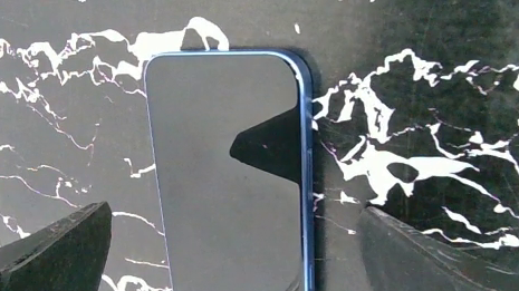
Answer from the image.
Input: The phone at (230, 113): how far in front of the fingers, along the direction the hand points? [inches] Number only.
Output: 1.4
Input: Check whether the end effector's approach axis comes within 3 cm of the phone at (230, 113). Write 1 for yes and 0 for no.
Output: 1
